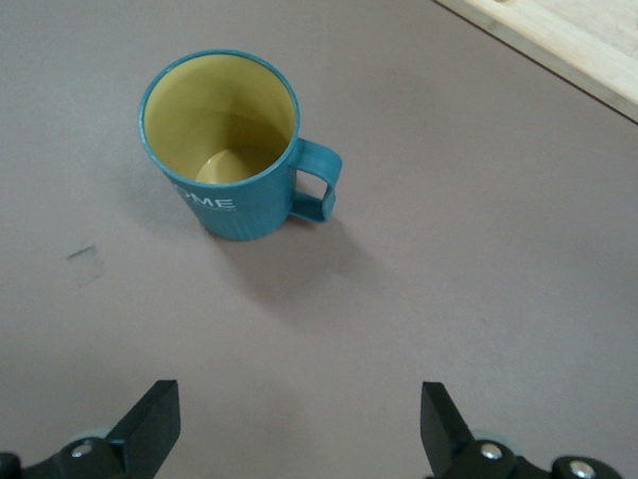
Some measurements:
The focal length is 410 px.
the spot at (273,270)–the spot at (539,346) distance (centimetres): 19.1
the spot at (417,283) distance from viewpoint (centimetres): 28.8
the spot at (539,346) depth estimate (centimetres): 27.7
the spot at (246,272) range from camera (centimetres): 28.6
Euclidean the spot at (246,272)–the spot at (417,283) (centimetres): 12.0
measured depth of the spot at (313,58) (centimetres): 34.4
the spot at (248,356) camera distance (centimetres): 26.8
